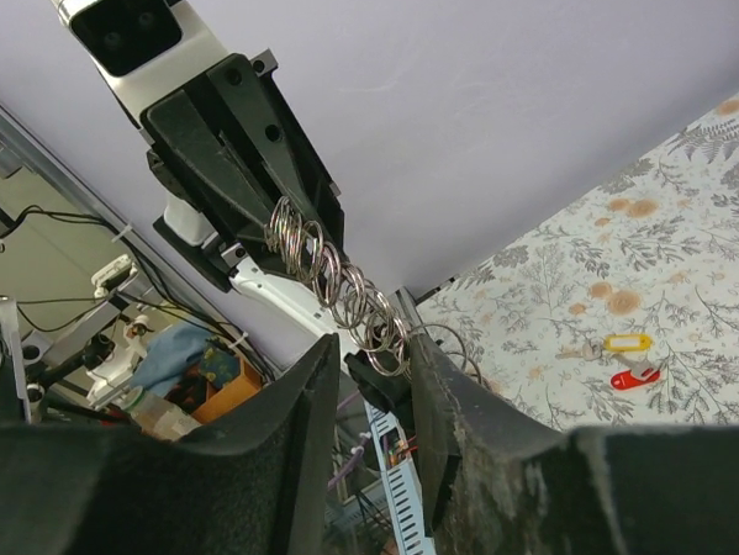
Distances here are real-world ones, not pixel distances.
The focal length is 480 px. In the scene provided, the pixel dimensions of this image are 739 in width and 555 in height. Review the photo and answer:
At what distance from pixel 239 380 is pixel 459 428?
2.820 ft

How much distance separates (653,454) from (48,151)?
0.835 metres

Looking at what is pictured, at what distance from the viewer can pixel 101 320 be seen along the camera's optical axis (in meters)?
0.778

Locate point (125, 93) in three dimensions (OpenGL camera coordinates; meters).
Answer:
(-0.120, 0.091, -0.238)

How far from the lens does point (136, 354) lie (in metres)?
1.362

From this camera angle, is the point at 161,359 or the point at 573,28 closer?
the point at 573,28

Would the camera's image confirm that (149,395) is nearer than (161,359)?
Yes

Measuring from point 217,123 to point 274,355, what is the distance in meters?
0.712

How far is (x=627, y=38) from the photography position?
751mm

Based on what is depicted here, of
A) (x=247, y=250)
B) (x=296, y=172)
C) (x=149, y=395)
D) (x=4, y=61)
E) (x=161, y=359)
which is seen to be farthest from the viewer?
(x=161, y=359)

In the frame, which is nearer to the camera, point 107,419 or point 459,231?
point 459,231

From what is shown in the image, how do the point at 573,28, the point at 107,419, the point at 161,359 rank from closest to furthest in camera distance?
the point at 573,28 → the point at 161,359 → the point at 107,419

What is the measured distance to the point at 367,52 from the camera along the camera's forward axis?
702 mm

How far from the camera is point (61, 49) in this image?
64.2 cm

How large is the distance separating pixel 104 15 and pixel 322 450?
21.3cm

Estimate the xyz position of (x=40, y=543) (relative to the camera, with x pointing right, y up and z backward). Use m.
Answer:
(-0.021, -0.017, -0.030)

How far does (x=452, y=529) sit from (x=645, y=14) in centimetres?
90.6

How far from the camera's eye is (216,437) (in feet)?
0.231

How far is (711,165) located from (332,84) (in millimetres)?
551

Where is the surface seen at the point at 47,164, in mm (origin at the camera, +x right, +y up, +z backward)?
(-456, 160, -686)

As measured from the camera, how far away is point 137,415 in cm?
79.7

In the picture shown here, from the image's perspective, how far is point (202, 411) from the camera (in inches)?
34.74

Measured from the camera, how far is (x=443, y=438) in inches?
3.05
